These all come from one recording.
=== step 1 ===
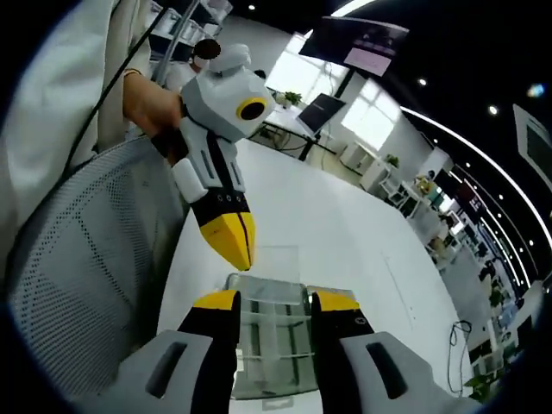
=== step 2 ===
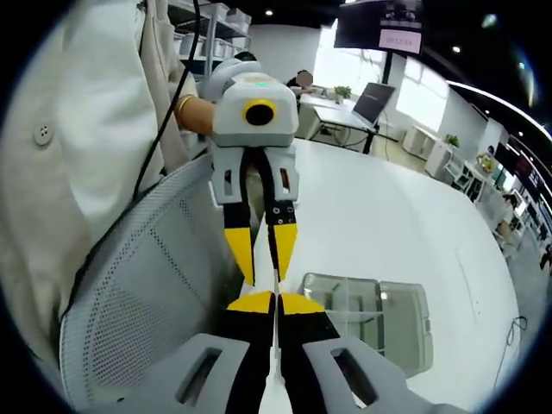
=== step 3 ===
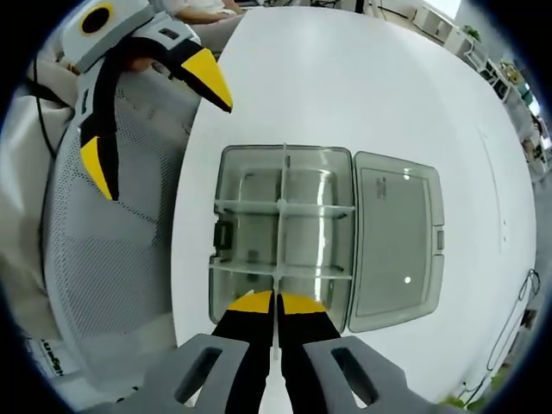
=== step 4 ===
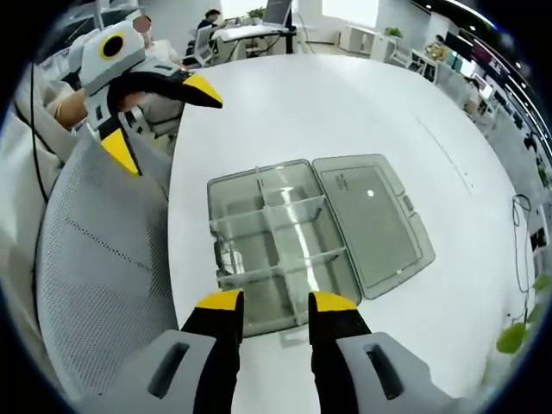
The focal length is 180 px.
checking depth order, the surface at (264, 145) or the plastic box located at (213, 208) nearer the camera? For the surface at (264, 145) versus the plastic box located at (213, 208), closer to the camera is the plastic box located at (213, 208).
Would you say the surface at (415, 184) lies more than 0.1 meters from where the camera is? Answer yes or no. yes
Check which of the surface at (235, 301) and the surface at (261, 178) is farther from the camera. Of the surface at (235, 301) and the surface at (261, 178), the one farther from the camera is the surface at (261, 178).
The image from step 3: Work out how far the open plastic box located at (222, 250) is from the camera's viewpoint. Relative to the camera, the open plastic box located at (222, 250) sits at a depth of 0.15 meters.
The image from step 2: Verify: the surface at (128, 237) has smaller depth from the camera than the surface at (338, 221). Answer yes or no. yes
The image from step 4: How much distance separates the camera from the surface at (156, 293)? The depth at the surface at (156, 293) is 0.19 meters.
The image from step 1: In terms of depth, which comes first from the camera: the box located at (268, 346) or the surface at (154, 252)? Comparing the box located at (268, 346) with the surface at (154, 252), the nearer to the camera is the box located at (268, 346).
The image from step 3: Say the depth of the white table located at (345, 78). The camera sees the white table located at (345, 78) at a depth of 0.21 meters.
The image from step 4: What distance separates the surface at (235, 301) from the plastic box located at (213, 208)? Straight-line distance, the surface at (235, 301) to the plastic box located at (213, 208): 0.12 meters.
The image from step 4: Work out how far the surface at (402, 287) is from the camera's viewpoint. From the lens, the surface at (402, 287) is about 0.17 meters away.
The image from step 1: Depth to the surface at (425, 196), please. Relative to the camera, the surface at (425, 196) sits at a depth of 2.92 meters.
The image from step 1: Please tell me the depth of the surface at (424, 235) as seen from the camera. Along the camera's viewing axis, the surface at (424, 235) is 1.55 meters out.
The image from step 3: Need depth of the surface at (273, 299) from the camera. The surface at (273, 299) sits 0.09 meters from the camera.
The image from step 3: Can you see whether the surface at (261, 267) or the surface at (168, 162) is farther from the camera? Measured from the camera, the farther of the surface at (261, 267) and the surface at (168, 162) is the surface at (168, 162).
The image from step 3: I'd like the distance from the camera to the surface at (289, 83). The depth at the surface at (289, 83) is 0.22 meters.
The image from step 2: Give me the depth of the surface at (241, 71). The distance from the camera to the surface at (241, 71) is 0.13 meters.
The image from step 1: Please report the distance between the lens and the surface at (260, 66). Along the camera's viewing axis, the surface at (260, 66) is 3.38 meters out.
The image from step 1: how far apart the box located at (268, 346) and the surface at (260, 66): Taking depth into account, the box located at (268, 346) and the surface at (260, 66) are 4.86 meters apart.
